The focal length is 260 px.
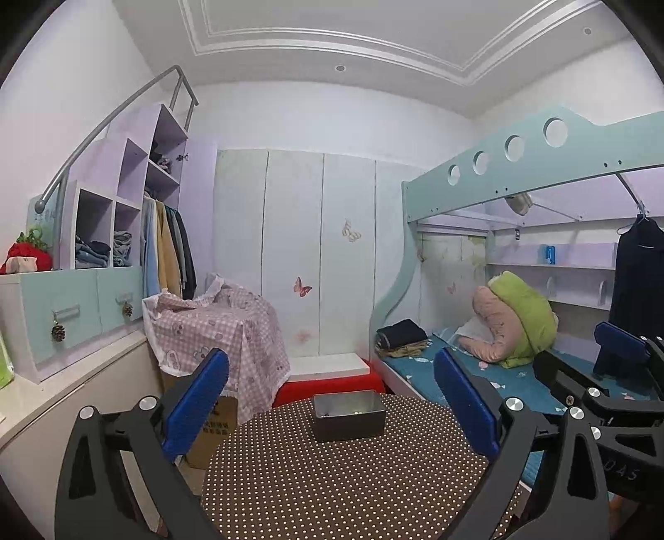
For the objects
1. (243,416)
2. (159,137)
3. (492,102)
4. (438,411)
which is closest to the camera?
(438,411)

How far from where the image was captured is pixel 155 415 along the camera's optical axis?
6.2 cm

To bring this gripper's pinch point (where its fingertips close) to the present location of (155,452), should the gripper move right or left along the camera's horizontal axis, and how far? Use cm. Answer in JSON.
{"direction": "left", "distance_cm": 4.9}

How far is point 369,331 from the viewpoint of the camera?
1902 millimetres

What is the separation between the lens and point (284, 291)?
5.752ft

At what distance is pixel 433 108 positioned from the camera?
6.461 ft

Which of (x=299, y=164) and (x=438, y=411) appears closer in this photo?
(x=438, y=411)

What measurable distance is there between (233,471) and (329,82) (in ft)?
8.100

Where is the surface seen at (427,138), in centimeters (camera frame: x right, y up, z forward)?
(84.7, 126.3, 196.3)

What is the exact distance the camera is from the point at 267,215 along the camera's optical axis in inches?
66.81

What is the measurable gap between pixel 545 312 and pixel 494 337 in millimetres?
406

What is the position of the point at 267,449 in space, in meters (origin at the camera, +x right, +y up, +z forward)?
(-0.131, -0.340, 0.417)

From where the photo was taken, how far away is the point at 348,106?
70.52 inches

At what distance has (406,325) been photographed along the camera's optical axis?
176.8cm

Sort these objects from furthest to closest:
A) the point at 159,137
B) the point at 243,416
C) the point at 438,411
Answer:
1. the point at 159,137
2. the point at 243,416
3. the point at 438,411

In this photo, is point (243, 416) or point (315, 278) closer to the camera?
point (243, 416)

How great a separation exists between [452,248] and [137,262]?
2223 millimetres

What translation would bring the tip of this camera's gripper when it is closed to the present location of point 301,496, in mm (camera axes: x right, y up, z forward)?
(-50, -314, 169)

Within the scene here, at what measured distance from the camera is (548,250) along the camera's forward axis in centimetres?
137.3

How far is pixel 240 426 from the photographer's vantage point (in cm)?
48.5

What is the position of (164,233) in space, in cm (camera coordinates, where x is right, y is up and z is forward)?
(-88.2, 23.5, 112.0)

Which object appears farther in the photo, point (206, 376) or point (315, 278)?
point (315, 278)

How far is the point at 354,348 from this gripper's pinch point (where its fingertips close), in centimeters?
183.1

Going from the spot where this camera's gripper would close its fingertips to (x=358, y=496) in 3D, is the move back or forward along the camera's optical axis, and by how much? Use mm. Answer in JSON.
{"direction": "forward", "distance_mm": 168}

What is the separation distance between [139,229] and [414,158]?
6.743ft

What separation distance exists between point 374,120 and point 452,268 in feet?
4.668

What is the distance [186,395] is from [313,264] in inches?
67.68
